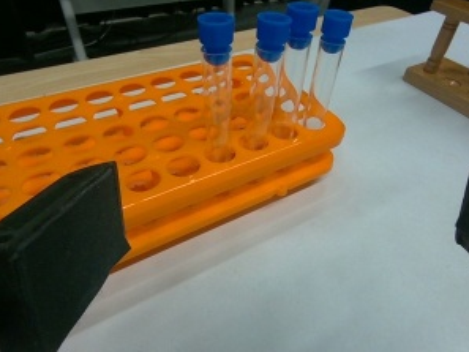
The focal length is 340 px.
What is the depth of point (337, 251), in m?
0.210
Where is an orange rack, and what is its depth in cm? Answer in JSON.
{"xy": [0, 150], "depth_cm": 18.7}
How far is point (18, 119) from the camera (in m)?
0.219
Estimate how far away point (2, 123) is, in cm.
20.5
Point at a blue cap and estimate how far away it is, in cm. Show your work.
Position in the image: (275, 22)
Endpoints: (274, 11), (274, 60)
Span in pixels = 60 - 11 = 49 px
True span: about 2.3 cm
Depth = focal length * true span / span in pixels = 340 * 2.3 / 49 = 16.0 cm
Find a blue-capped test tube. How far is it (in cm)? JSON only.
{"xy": [213, 22], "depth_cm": 15.1}
